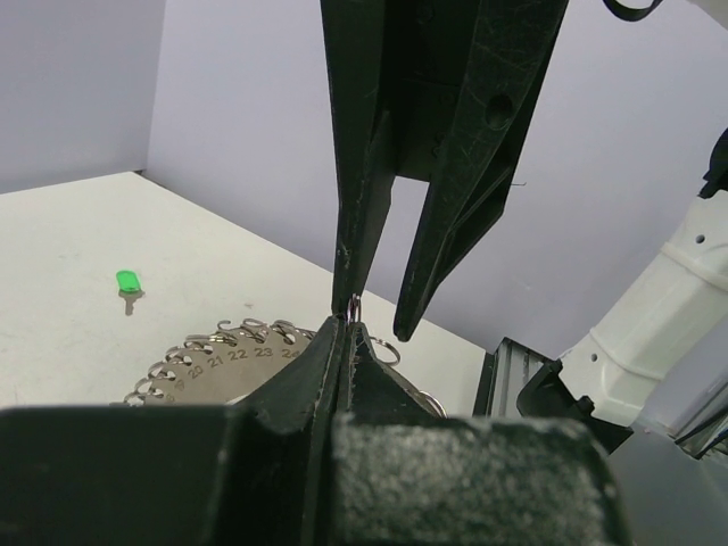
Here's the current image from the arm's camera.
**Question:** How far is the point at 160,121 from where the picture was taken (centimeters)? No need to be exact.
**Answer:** 81 cm from the camera.

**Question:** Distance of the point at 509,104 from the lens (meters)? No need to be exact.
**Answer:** 0.13 m from the camera.

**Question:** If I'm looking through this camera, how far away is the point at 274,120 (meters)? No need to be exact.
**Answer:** Somewhere near 0.74 m.

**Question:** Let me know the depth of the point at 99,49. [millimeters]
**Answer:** 661 mm, roughly.

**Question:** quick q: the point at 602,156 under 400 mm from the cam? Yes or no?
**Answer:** no

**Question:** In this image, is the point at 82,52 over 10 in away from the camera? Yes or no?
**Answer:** yes

